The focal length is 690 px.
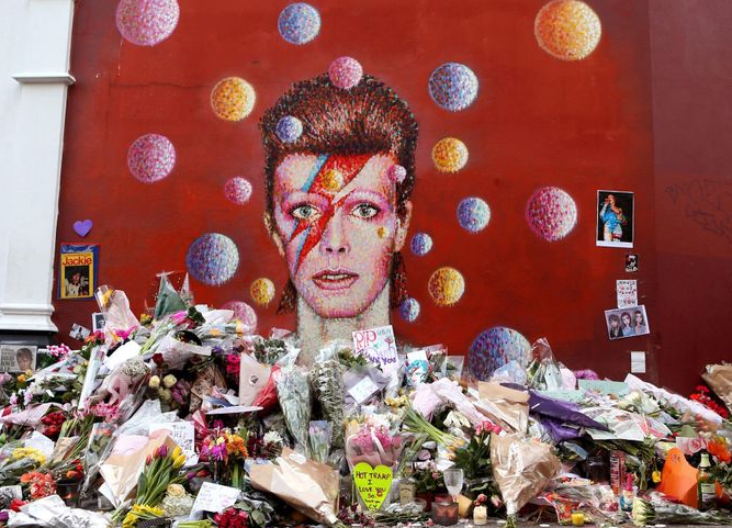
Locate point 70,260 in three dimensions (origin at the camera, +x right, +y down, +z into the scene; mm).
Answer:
(-3148, -35, 7294)

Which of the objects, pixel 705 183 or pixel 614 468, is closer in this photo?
pixel 614 468

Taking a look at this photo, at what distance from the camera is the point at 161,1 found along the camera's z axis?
760 cm

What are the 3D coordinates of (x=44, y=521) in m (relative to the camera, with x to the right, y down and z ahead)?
(-1.93, 1.55, 4.11)

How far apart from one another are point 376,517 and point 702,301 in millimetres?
4684

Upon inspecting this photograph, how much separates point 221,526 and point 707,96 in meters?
6.68

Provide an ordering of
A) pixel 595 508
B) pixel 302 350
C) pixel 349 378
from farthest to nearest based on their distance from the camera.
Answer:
pixel 302 350 > pixel 349 378 > pixel 595 508

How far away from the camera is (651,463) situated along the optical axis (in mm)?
5067

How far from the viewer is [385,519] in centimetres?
441

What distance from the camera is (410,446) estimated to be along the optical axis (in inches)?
195

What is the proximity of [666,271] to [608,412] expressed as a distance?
255 cm

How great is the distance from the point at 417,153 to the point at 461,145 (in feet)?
1.57

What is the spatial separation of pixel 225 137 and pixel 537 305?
148 inches

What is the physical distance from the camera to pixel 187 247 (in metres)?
7.29

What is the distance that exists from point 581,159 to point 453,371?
2.66 m

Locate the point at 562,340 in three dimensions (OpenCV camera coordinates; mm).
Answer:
(2044, 800, 7186)

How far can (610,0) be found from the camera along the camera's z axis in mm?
7531

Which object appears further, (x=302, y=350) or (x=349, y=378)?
(x=302, y=350)

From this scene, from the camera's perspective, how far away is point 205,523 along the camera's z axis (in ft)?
13.3

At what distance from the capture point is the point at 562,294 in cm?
724

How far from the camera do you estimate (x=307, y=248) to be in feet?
23.8

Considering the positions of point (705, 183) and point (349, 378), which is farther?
point (705, 183)

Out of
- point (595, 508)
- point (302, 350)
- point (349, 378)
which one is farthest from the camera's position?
point (302, 350)
